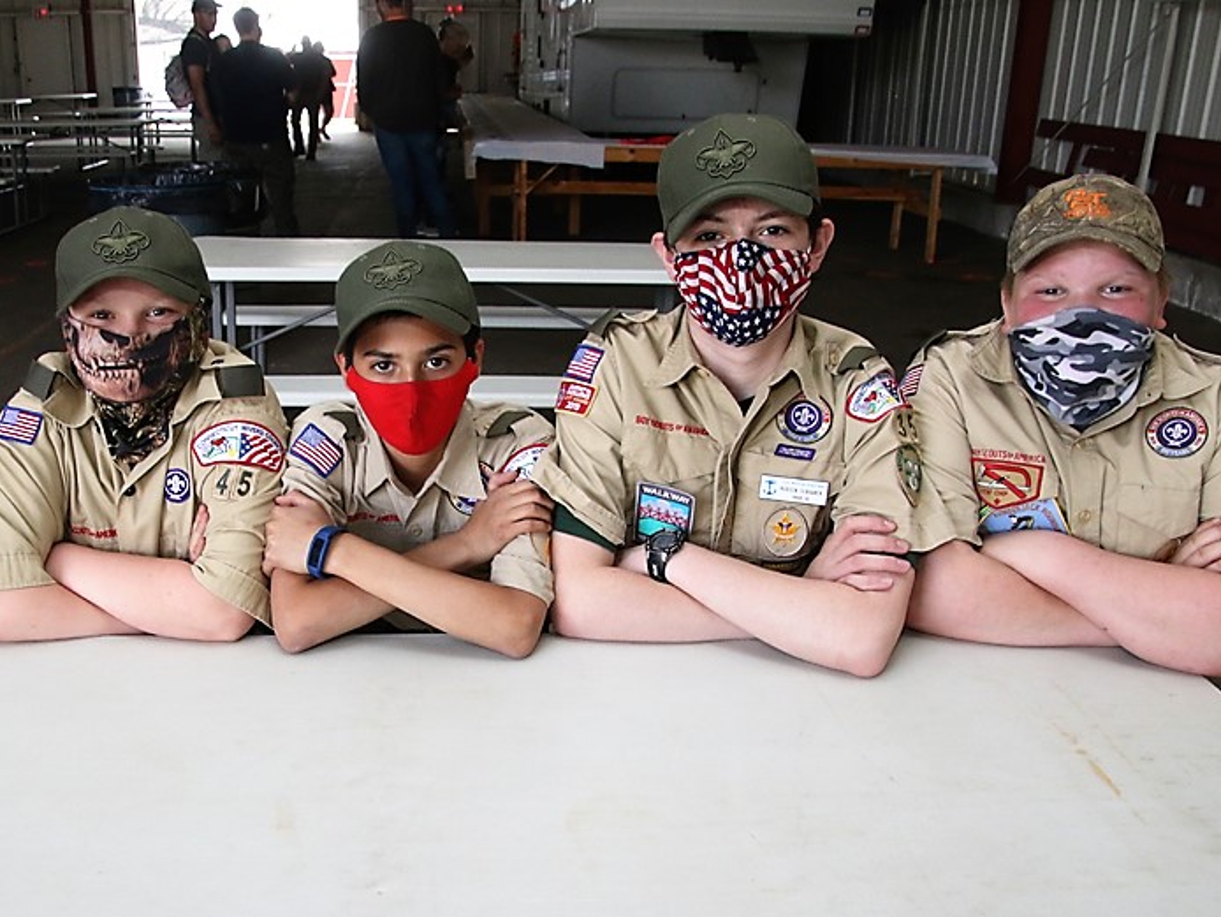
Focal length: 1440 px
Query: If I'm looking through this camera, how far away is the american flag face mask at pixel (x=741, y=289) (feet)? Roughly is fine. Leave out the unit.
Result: 5
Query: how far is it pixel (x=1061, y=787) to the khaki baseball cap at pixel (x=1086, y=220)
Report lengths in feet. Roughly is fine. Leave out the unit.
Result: 2
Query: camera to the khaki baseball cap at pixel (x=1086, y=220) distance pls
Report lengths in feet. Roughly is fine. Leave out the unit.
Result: 5
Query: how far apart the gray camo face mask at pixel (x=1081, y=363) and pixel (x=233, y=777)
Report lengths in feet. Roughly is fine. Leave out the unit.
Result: 3
